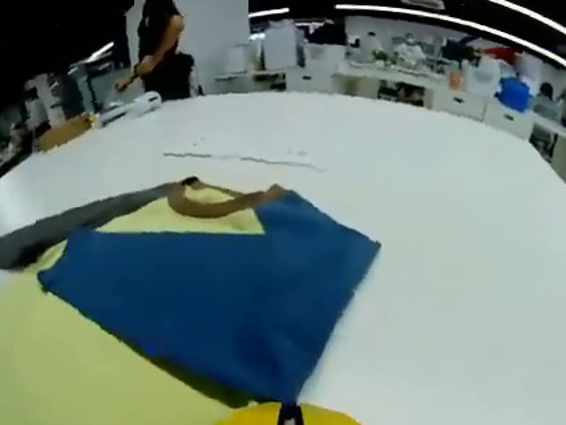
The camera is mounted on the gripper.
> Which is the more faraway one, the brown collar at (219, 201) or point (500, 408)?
the brown collar at (219, 201)
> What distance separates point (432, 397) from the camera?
105 millimeters
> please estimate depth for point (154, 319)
161 millimeters
